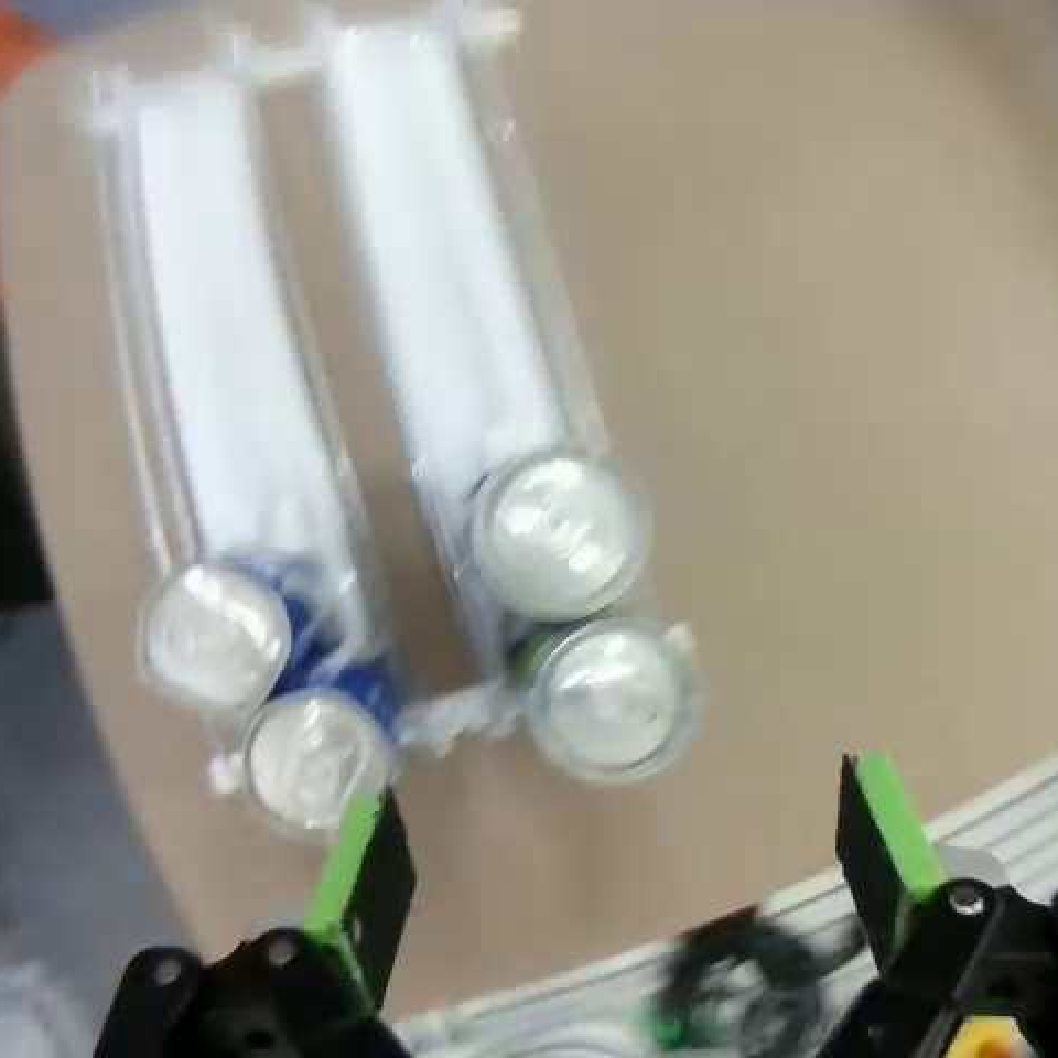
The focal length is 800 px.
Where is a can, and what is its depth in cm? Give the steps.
Position in the image: (558, 523)
Edge pixels: (470, 536), (649, 536)
Apparent size = 649 - 470 = 179 px
True size ≈ 5.7 cm
Depth = focal length × true size / apparent size = 800 × 5.7 / 179 = 25.5 cm
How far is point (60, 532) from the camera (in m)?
0.343
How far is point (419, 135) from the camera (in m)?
0.372
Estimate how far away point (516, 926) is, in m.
0.398
